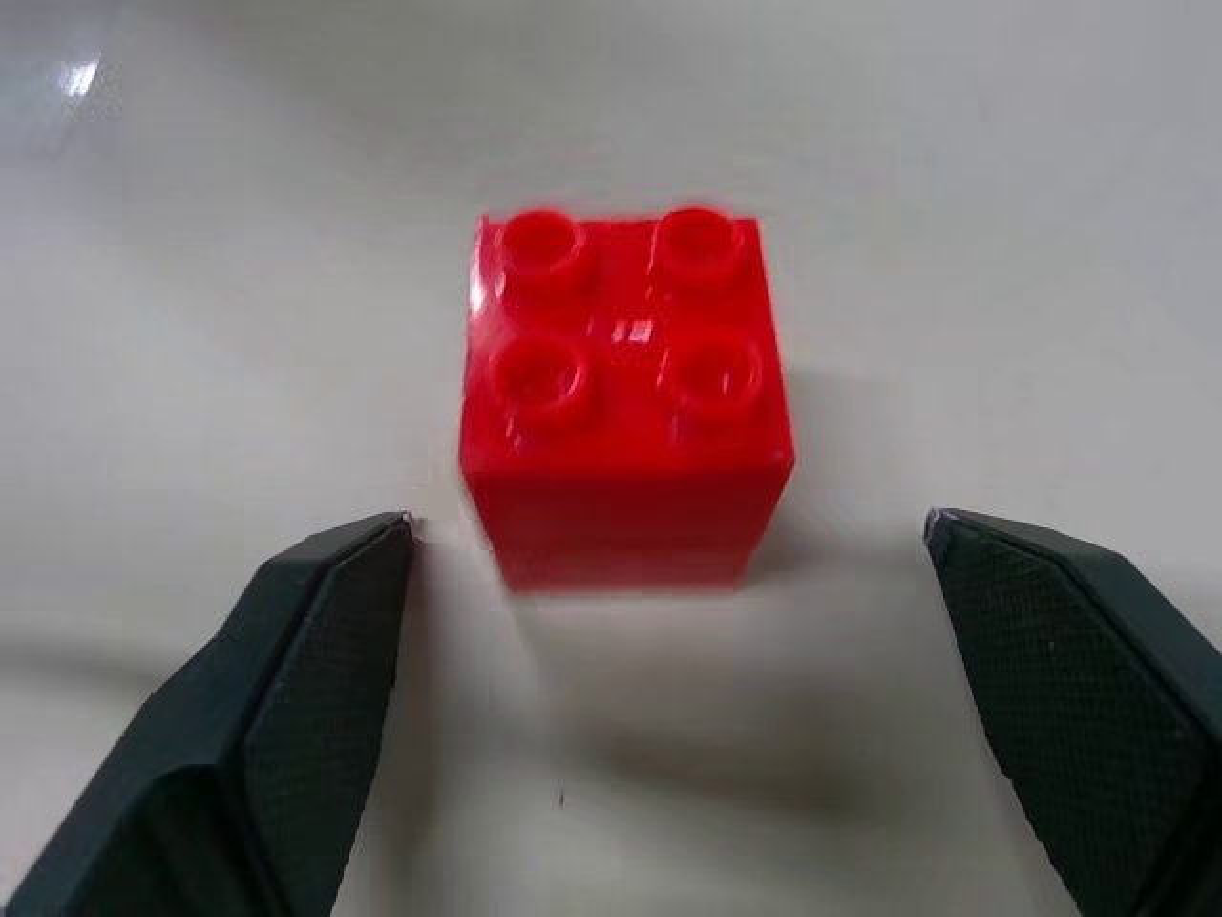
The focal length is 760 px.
Measured across, the red cube comes to 3.3 centimeters.
From the viewpoint of this photo, the red cube is 7.5 centimeters away.
